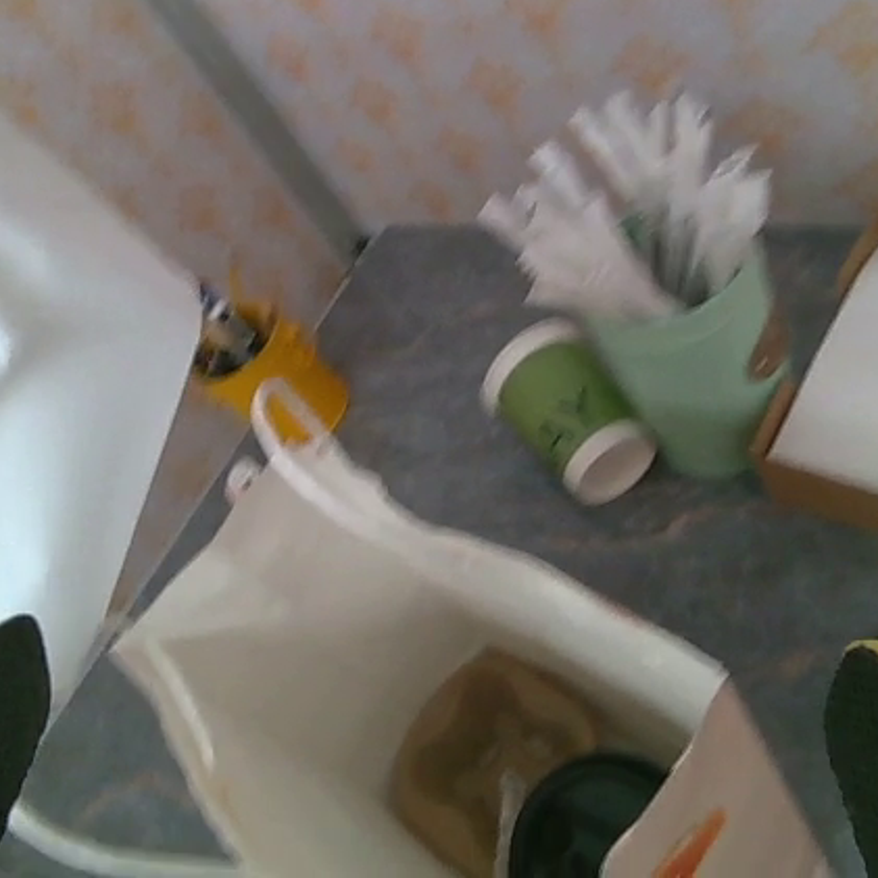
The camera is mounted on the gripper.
1. If the takeout coffee seen at (x=580, y=826) were slid straight up to the top edge of the photo, would it still be in the right half?
yes
2. To tap the pale green cup seen at (x=693, y=361) on the edge nearest to the gripper, which edge should the gripper aim for, right or left as seen by the camera?
left
